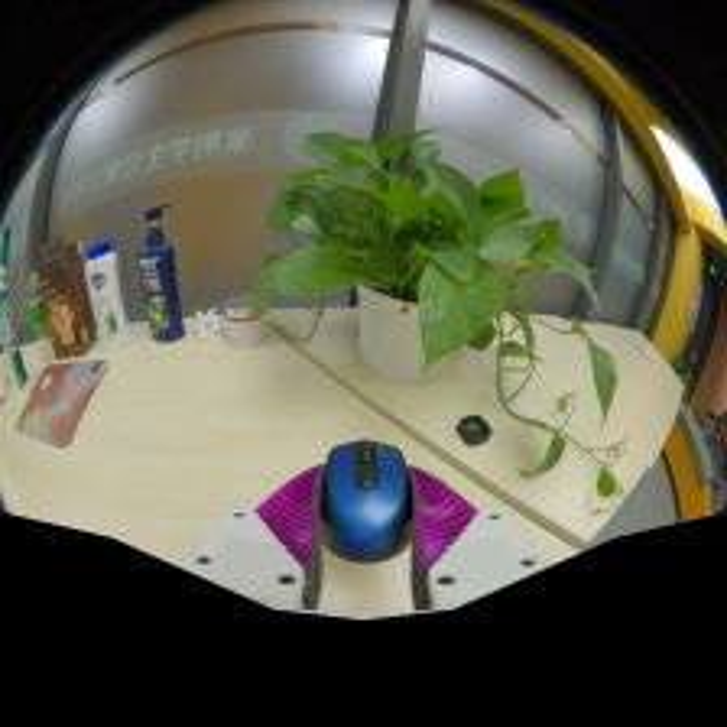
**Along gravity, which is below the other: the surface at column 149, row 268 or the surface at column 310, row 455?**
The surface at column 310, row 455

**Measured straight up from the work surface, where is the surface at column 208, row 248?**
About 0.120 m

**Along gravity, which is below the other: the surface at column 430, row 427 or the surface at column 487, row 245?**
The surface at column 430, row 427

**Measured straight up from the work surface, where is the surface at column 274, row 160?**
About 0.313 m

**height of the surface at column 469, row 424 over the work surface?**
About 0.021 m

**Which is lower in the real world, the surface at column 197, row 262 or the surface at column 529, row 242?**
The surface at column 197, row 262

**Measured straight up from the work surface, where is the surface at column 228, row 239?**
About 0.136 m

